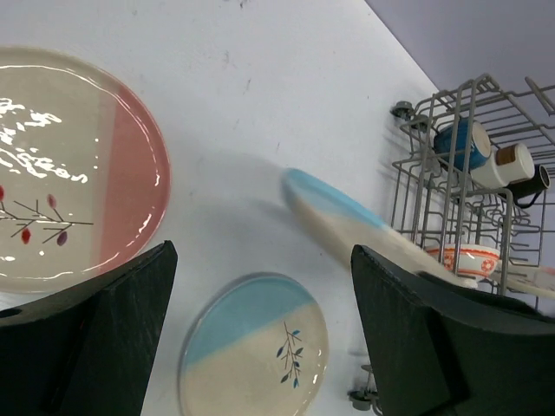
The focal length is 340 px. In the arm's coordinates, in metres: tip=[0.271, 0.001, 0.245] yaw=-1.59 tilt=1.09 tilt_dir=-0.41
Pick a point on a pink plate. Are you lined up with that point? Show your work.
Pink plate: at (85, 164)
Spot straight below the gripper: (135, 242)
Offset right in the picture ~ -0.047 m
Offset up in the picture ~ 0.072 m
Picture right, in the arm's axes = (cos(yaw), sin(yaw)) = (cos(-1.59), sin(-1.59)) = (-0.019, -1.000)
Picture up, in the arm's axes = (-sin(yaw), cos(yaw)) = (1.000, -0.019)
Move = offset right * picture right + offset up * picture up = -0.047 * (-0.019, -1.000) + 0.072 * (1.000, -0.019) = (0.073, 0.046) m
New position = tip + move = (0.271, 0.001) + (0.073, 0.046) = (0.344, 0.047) m
Length of the move = sqrt(0.073**2 + 0.046**2) = 0.086 m
Lined up (within 0.02 m)? 0.086 >= 0.02, so no
